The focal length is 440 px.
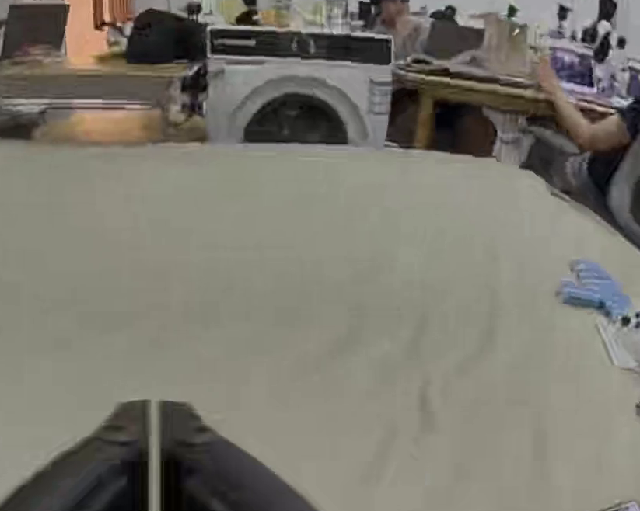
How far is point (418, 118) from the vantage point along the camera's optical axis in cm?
144.1

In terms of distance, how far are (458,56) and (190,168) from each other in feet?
3.517

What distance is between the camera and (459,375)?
405 millimetres

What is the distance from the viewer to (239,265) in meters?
0.520

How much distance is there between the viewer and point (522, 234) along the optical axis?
0.717 m

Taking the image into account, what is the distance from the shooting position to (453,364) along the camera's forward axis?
41.7 cm

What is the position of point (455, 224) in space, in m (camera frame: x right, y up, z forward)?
(0.222, 0.045, 0.716)

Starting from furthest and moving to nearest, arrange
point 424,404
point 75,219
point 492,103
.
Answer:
1. point 492,103
2. point 75,219
3. point 424,404

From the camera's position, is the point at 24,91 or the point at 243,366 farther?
the point at 24,91

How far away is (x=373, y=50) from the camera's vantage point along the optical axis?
1.287m

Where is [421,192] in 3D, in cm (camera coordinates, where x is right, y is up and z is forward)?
(19.7, 11.2, 83.8)

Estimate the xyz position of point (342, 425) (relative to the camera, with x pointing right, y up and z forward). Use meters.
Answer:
(0.024, -0.130, 0.336)

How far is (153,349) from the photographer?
369 millimetres

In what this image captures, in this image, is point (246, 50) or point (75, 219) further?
point (246, 50)

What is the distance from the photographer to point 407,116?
1497mm

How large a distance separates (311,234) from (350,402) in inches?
11.71

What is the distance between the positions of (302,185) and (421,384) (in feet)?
1.593

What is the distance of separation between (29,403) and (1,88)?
4.011 feet

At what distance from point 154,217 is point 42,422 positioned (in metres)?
0.383

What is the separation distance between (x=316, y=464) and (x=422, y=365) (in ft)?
0.498

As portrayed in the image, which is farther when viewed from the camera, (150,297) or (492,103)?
(492,103)

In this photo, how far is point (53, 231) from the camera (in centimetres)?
52.1

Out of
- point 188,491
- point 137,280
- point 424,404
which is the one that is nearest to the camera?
point 188,491
